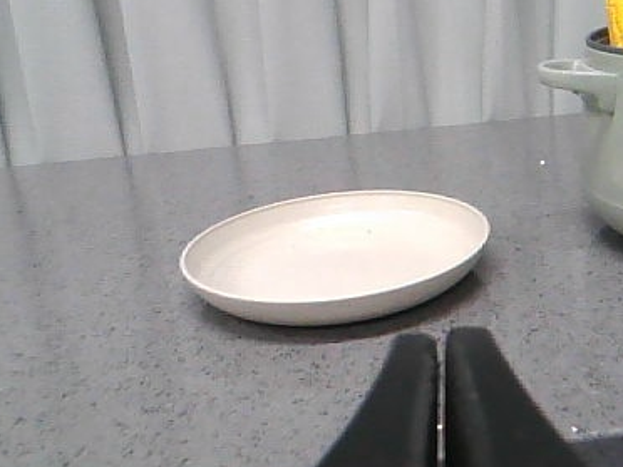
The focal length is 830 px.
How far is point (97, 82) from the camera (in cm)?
91.2
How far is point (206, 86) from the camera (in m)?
0.93
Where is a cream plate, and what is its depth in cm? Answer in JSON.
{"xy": [335, 251], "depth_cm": 57.0}
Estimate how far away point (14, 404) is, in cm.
42.4
